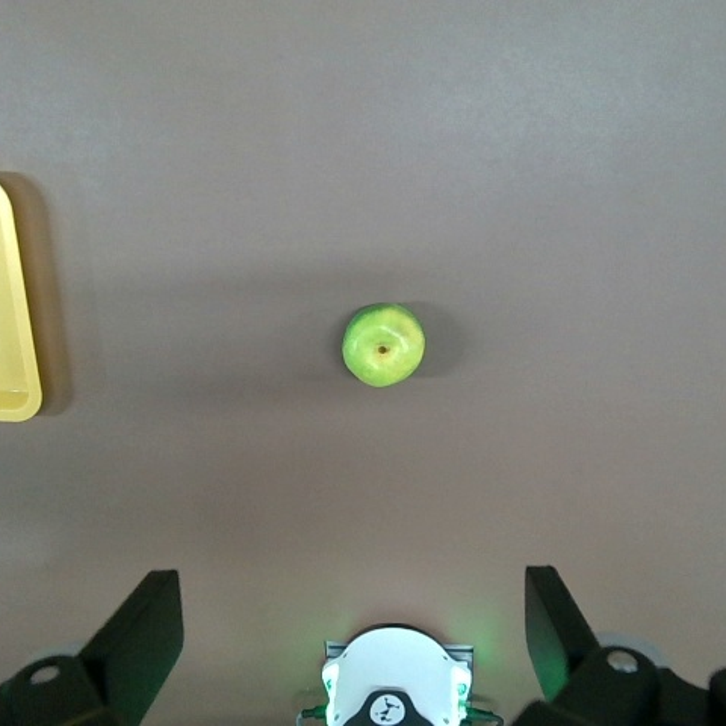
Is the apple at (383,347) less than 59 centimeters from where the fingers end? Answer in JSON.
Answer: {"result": true}
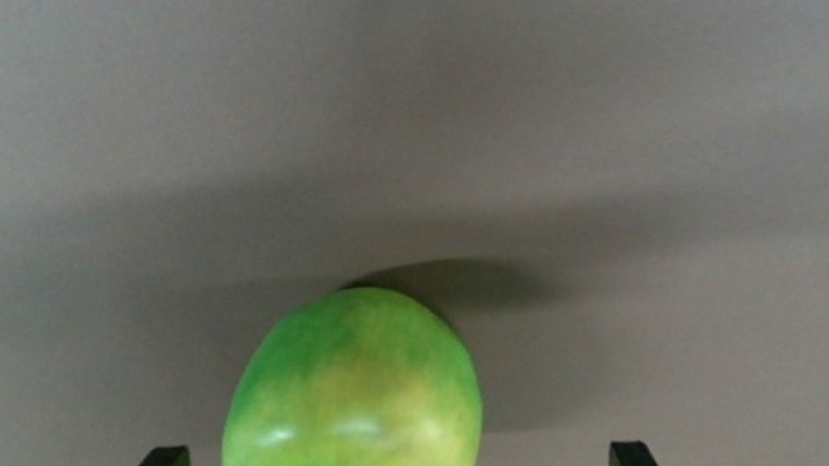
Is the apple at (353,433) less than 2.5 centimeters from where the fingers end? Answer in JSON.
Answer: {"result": false}
